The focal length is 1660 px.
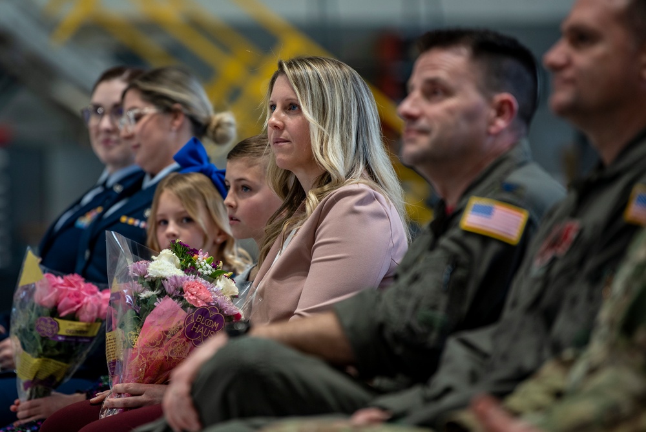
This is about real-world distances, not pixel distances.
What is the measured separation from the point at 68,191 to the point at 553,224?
48.6ft

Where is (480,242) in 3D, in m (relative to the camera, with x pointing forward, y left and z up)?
(3.19, -0.30, -0.05)

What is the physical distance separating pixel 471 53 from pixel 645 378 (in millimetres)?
1248

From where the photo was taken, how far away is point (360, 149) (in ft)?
16.1

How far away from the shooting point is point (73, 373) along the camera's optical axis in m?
5.73

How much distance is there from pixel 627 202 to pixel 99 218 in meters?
4.31

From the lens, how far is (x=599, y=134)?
2992mm

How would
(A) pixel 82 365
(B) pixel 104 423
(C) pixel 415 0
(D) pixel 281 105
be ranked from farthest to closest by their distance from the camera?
1. (C) pixel 415 0
2. (A) pixel 82 365
3. (D) pixel 281 105
4. (B) pixel 104 423

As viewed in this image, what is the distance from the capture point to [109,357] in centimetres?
463

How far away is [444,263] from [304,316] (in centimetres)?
104

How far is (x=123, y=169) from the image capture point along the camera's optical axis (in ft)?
24.4

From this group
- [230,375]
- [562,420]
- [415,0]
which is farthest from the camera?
[415,0]

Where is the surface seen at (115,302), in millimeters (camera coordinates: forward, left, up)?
(4574, 571, -238)

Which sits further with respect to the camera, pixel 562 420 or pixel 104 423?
pixel 104 423

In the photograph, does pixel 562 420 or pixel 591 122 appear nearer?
pixel 562 420

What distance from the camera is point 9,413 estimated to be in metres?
5.79

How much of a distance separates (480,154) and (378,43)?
41.5 ft

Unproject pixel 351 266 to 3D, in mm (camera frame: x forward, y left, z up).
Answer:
(4270, -74, -131)

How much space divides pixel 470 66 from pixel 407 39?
1212 cm

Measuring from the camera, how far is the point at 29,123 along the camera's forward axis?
682 inches

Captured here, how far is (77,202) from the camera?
7.58 m

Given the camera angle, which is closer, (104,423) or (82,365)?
(104,423)

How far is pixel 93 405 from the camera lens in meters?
4.91
